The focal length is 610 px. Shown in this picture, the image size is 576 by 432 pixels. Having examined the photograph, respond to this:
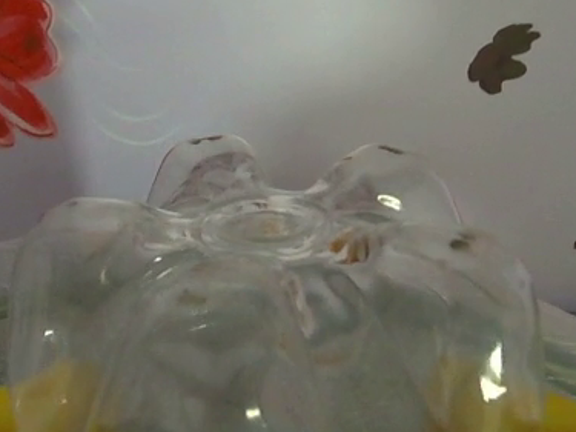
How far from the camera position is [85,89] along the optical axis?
300 mm

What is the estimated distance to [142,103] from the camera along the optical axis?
31.0cm

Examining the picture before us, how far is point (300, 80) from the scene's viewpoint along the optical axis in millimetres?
312

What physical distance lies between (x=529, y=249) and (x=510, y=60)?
6.52 inches

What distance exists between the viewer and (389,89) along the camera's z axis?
12.68 inches

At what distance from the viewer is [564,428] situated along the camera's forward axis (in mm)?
78

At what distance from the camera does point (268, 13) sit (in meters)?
0.282

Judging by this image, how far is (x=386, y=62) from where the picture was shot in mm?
310

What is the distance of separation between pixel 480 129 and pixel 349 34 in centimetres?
10.5

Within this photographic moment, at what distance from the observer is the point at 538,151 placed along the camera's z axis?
1.205 ft

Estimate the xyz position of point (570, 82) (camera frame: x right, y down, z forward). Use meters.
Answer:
(0.154, -0.073, 0.332)

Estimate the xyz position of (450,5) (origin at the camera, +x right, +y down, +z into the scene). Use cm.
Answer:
(7.9, -10.2, 29.0)

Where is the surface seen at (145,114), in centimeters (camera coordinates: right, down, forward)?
(-7.6, -5.4, 31.6)

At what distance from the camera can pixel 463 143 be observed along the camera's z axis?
35.5cm

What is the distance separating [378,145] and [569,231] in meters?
0.167
